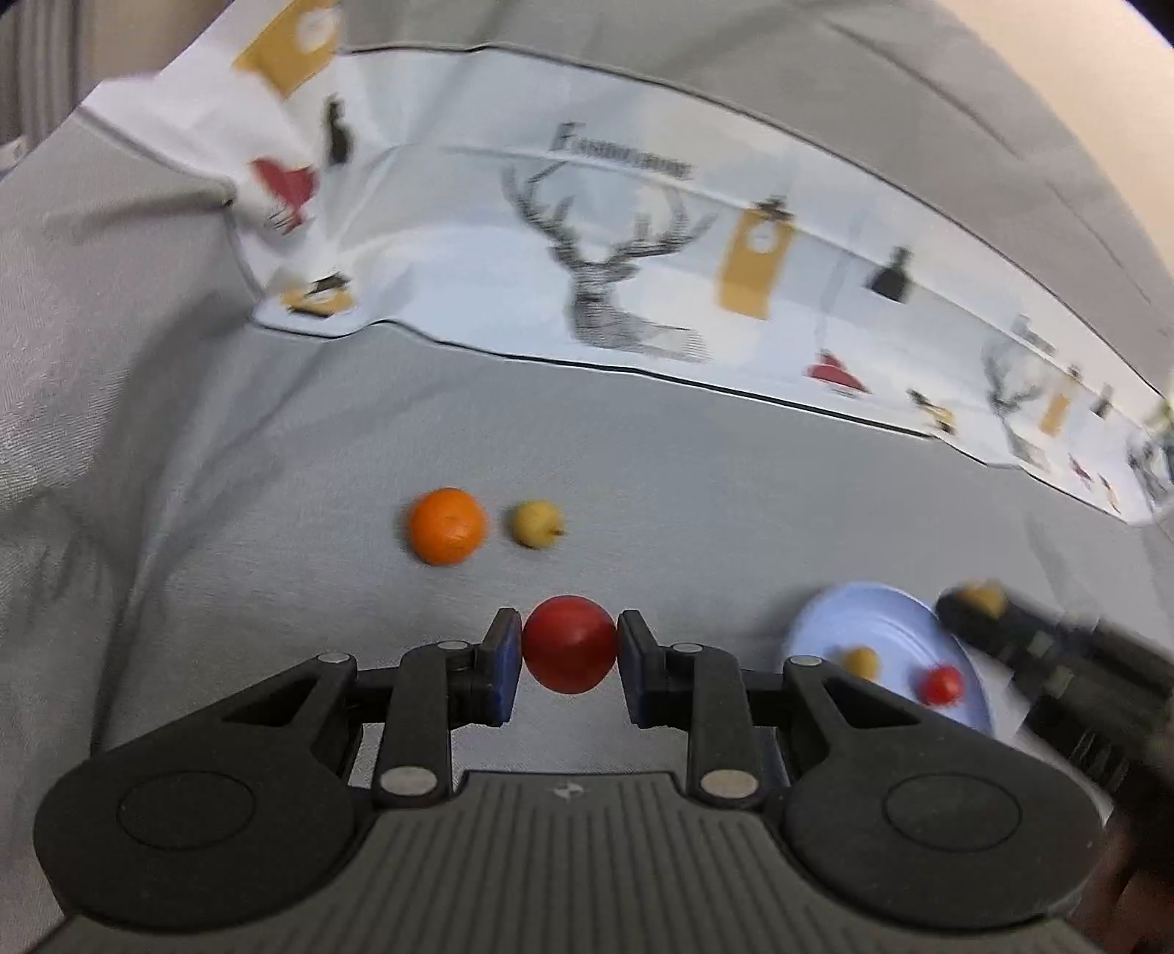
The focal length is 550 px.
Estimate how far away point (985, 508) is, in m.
0.456
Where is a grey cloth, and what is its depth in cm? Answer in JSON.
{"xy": [210, 481], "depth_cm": 26.1}
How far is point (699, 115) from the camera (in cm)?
38.7
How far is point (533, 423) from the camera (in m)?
0.353
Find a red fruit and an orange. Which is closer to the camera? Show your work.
Red fruit: at (569, 634), depth ≈ 14.7 cm
Orange: at (446, 525), depth ≈ 26.0 cm
Depths: 14.7 < 26.0
Answer: red fruit
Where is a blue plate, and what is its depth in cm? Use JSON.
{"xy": [845, 617], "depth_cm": 31.6}
